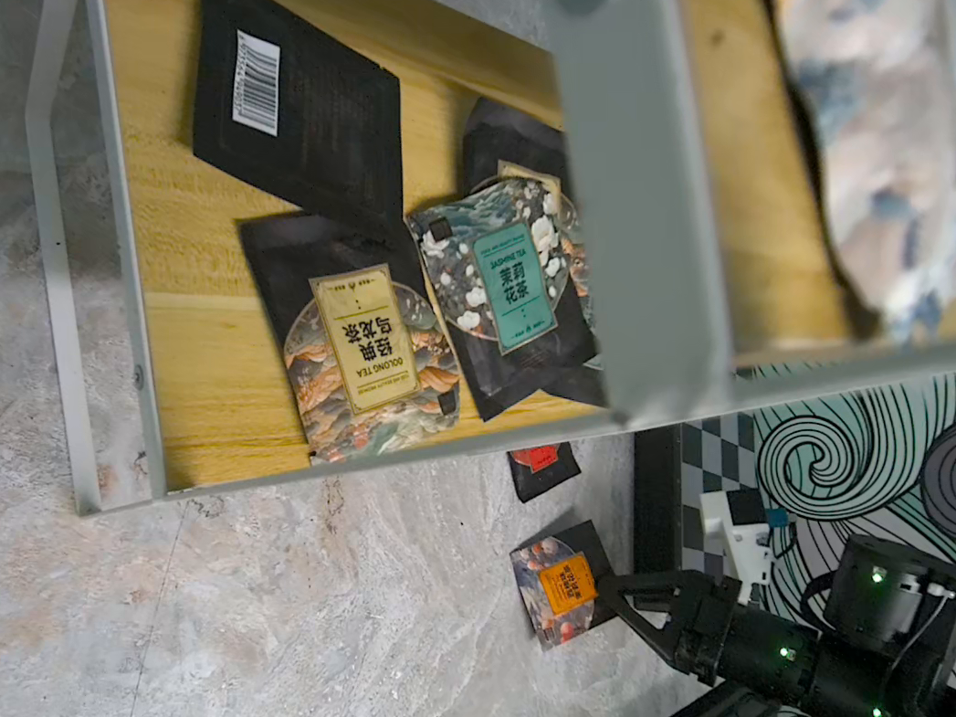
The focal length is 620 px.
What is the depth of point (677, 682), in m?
0.639
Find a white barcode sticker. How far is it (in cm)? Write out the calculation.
Pixel: (259, 57)
Edge pixels: (254, 128), (257, 39)
Size in pixels = √((257 − 254)² + (128 − 39)²) = 89 px
Real size ≈ 3.3 cm
Depth = focal length × real size ÷ size in pixels = 620 × 3.3 ÷ 89 = 23.0 cm
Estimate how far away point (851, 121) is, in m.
0.065
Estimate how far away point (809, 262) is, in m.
0.064
